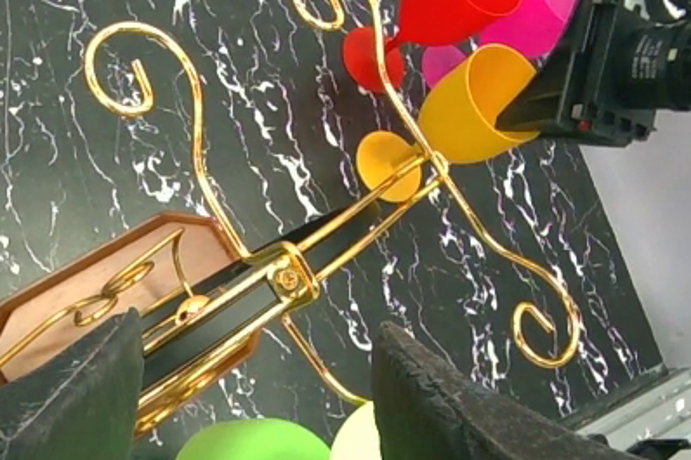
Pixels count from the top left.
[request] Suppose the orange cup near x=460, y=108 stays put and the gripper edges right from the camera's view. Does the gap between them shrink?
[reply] yes
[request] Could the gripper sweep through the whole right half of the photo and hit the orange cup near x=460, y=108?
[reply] yes
